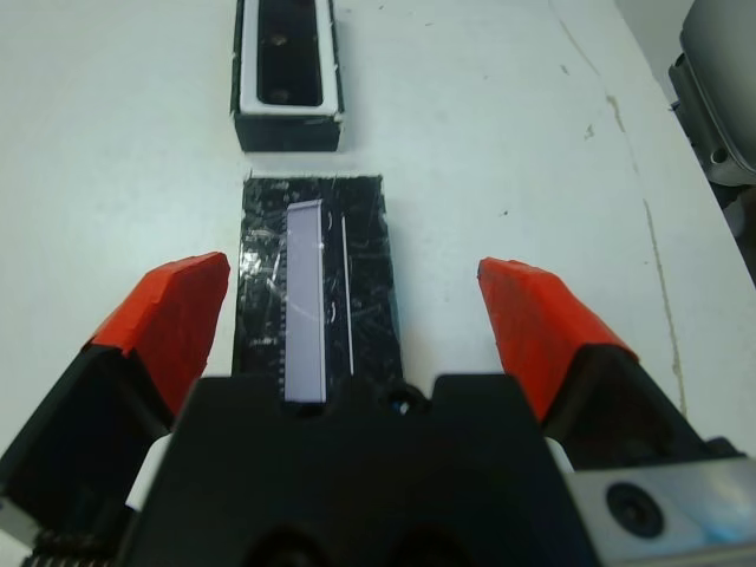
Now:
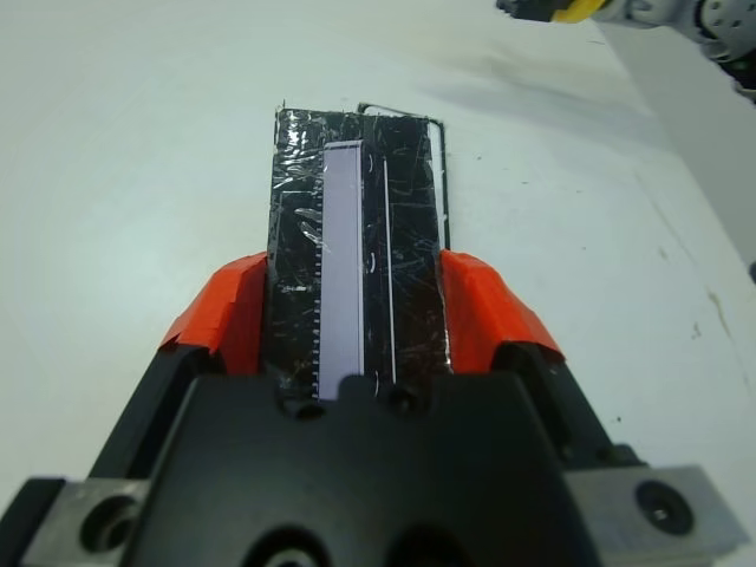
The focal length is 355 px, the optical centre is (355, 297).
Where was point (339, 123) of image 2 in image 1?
moved
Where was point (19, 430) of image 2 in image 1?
[19, 310]
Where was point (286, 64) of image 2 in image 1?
out of view
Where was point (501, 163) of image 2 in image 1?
[405, 0]
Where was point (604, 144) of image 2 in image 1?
out of view
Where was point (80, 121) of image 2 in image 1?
out of view
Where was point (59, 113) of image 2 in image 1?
out of view
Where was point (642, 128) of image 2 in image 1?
out of view
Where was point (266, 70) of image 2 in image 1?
out of view
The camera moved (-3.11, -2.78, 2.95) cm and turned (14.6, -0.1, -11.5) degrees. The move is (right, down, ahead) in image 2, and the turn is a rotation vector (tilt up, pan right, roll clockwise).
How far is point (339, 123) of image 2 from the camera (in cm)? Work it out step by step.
Same point in image 1: it moved, so can't triangulate
Depth ≈ 14.3 cm
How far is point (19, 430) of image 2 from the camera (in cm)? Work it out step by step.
Same point in image 1: (19, 310)
Lens distortion: too large to triangulate
Depth ≈ 10.7 cm
